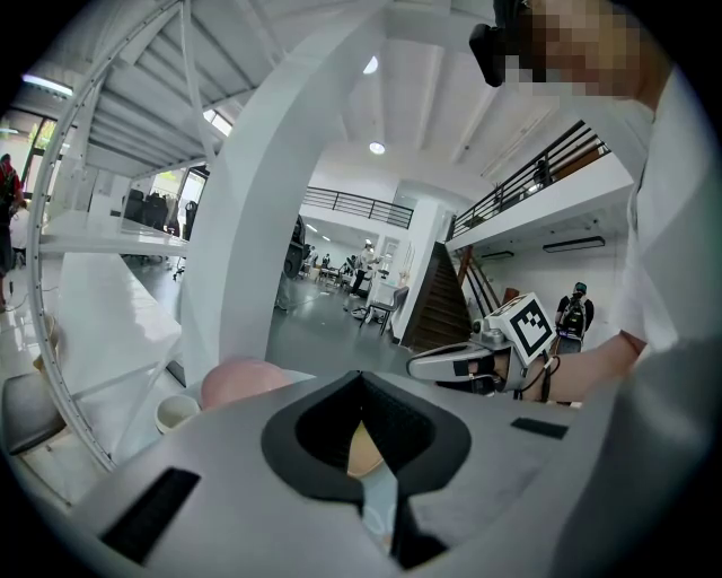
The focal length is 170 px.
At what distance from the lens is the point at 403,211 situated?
575.1 centimetres

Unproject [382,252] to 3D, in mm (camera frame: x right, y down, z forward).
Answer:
(744, -1217, 5567)

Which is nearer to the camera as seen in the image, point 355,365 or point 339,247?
point 355,365

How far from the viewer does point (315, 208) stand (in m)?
5.957

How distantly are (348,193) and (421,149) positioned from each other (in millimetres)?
3412

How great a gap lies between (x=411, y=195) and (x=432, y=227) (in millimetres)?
4459

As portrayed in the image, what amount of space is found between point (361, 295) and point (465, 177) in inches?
237.89

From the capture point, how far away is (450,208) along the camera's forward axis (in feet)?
18.400

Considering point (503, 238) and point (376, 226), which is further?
point (376, 226)

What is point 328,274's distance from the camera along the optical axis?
5462 millimetres

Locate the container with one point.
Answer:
(362, 452)

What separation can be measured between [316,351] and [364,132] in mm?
7304

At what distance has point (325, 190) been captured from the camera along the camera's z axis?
5809 millimetres

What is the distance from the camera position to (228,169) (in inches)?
13.54

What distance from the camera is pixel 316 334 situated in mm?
2002

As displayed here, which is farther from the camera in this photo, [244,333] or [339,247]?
[339,247]

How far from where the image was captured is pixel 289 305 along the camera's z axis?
104.17 inches

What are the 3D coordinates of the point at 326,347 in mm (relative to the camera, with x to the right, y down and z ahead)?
(-373, 640, 1797)
